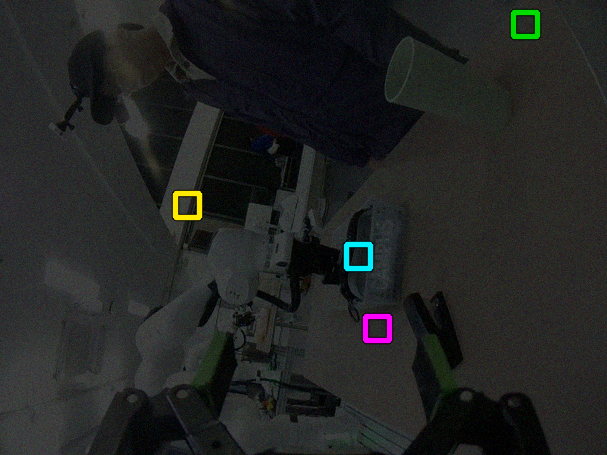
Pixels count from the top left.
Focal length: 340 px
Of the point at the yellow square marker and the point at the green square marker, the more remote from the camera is the point at the yellow square marker.
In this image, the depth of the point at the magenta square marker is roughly 67.4 centimeters.
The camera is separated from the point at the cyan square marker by 65.3 centimeters.
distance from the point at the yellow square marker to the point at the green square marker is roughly 623.7 centimeters
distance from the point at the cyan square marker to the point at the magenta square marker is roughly 15.9 centimeters
